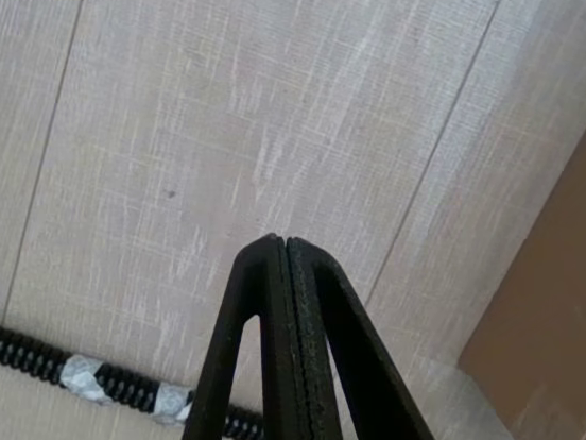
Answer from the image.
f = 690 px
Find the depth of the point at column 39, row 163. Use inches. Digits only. 15.1
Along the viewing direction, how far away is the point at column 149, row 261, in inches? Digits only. 16.0
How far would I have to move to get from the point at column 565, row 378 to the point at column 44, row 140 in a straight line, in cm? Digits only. 30.2
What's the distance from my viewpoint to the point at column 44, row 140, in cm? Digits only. 38.1
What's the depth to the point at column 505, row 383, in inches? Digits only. 15.3
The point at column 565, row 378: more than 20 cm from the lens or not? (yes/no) yes
